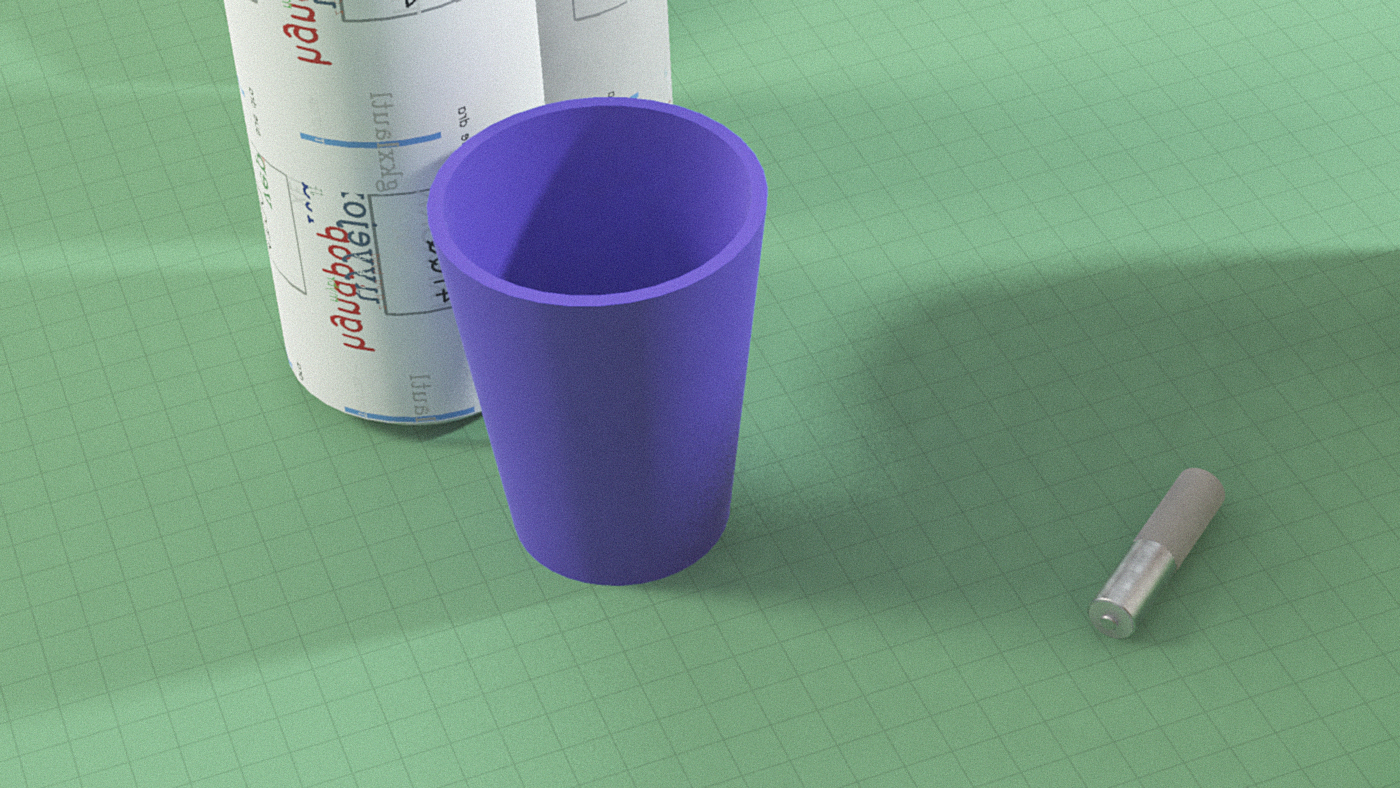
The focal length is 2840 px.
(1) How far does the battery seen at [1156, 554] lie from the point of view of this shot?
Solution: 57.1 cm
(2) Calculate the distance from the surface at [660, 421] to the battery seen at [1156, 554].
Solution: 10.5 cm
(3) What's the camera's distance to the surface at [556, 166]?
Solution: 57.5 cm
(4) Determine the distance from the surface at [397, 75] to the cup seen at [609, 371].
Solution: 7.4 cm
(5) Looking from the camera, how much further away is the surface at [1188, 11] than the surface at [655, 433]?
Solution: 18.0 cm
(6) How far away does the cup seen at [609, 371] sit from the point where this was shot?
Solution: 53.6 cm
